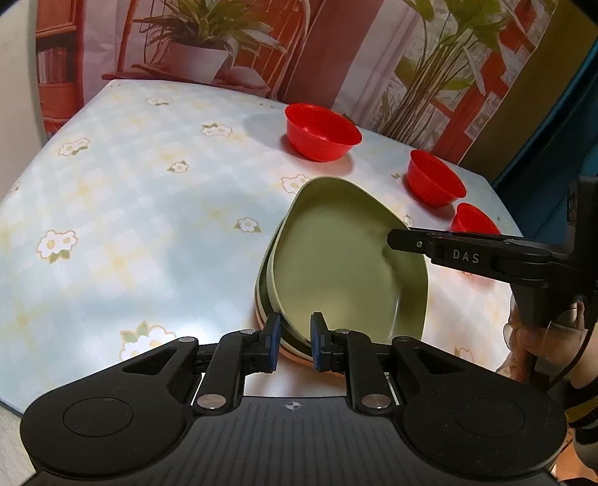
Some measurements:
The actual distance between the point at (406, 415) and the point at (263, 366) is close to 5.8 centimeters.
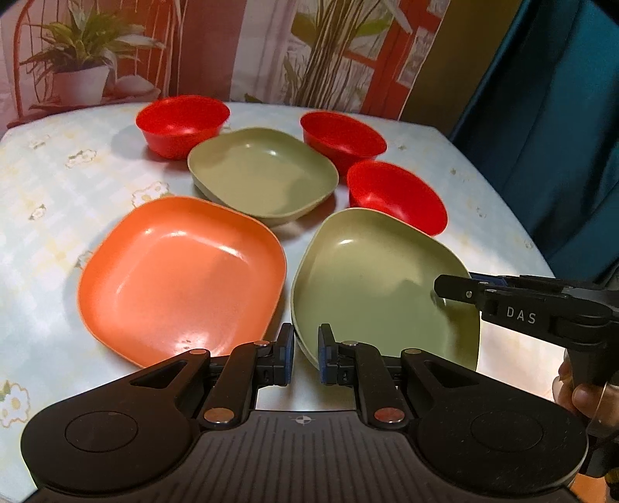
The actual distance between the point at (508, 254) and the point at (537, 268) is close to 8.4 centimeters.
